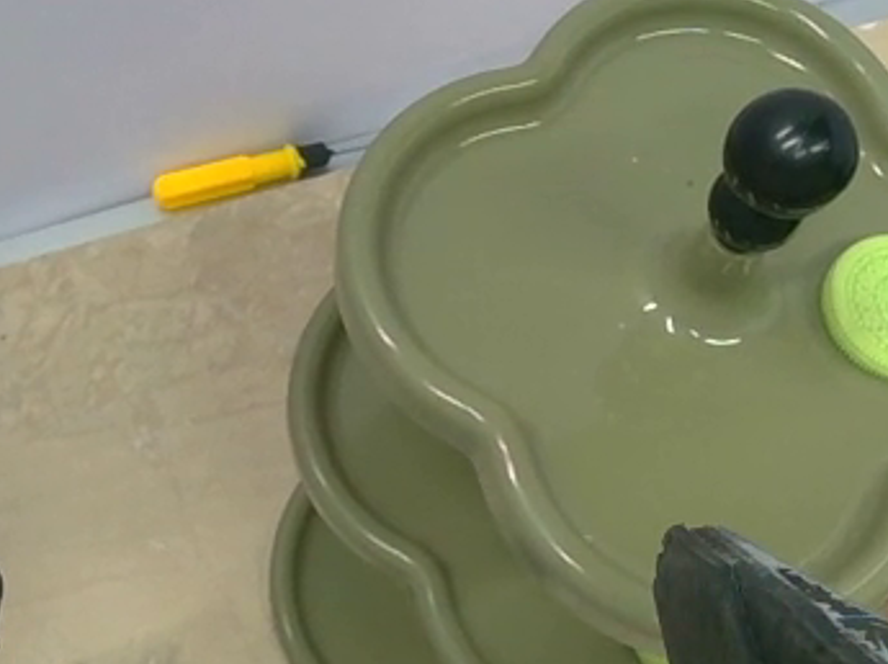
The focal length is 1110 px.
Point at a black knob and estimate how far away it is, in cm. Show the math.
Pixel: (791, 155)
Endpoints: (711, 219), (840, 109)
Size in the image = sqrt((840 - 711)**2 + (219 - 109)**2) = 170 px
Actual size ~ 3.9 cm
Distance = focal length * actual size / size in the image = 1110 * 3.9 / 170 = 25.5 cm
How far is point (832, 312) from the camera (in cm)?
30.3
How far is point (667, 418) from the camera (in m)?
0.294
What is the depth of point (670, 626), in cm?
14.5
